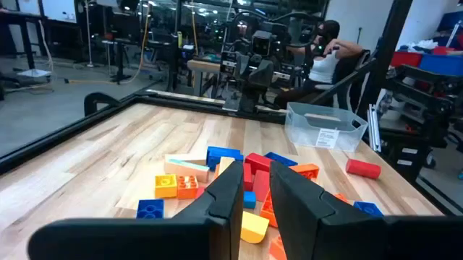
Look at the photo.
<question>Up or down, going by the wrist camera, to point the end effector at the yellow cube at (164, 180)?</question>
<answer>Down.</answer>
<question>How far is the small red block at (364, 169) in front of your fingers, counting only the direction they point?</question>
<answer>About 30 centimetres.</answer>
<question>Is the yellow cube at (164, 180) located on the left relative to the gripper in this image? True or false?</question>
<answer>True.</answer>
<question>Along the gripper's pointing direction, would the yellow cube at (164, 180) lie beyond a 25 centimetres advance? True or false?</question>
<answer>False.</answer>
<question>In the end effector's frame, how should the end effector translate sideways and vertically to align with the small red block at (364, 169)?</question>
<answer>24 centimetres to the right, 17 centimetres down.</answer>
